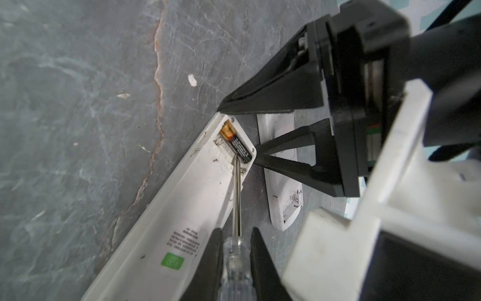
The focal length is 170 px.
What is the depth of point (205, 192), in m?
0.12
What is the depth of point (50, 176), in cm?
7.7
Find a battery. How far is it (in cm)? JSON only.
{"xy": [228, 131], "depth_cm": 13.2}
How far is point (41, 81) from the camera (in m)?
0.07
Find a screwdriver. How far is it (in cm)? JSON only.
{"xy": [238, 290], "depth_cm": 6.1}
